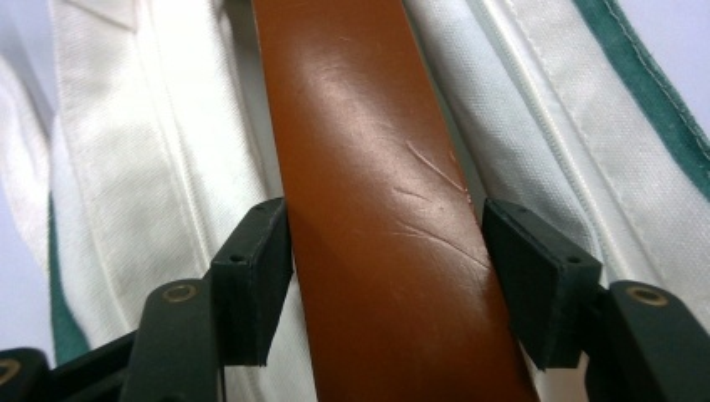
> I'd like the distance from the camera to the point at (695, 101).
about 192 mm
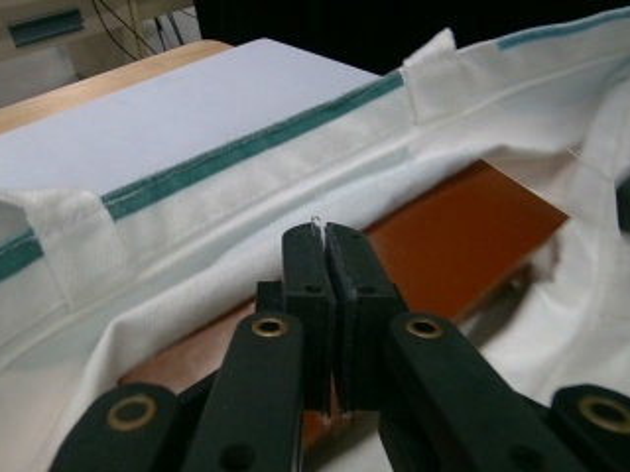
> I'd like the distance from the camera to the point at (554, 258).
about 211 mm
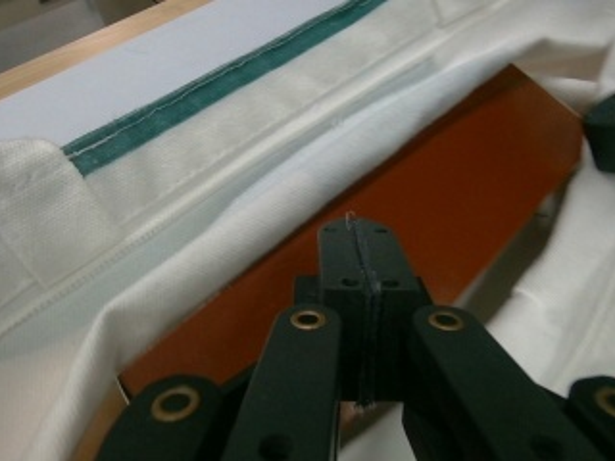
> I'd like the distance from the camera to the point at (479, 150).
about 160 mm
